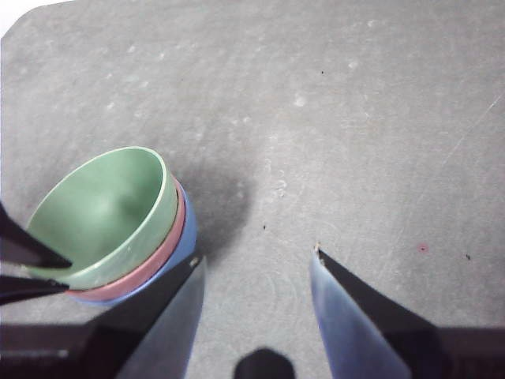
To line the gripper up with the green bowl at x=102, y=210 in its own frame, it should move 17.2 centimeters to the left and 9.3 centimeters down.
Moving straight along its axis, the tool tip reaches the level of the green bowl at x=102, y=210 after 24.5 centimeters.
